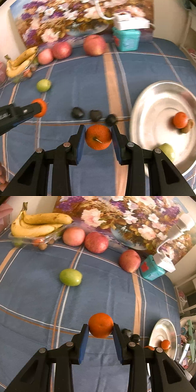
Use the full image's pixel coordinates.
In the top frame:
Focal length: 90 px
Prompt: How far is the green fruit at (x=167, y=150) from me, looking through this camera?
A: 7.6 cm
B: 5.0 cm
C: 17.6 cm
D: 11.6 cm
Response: D

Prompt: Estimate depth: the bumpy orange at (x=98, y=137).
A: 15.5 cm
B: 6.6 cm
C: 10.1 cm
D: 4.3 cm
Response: C

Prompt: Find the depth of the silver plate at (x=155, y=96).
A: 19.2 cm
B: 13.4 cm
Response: A

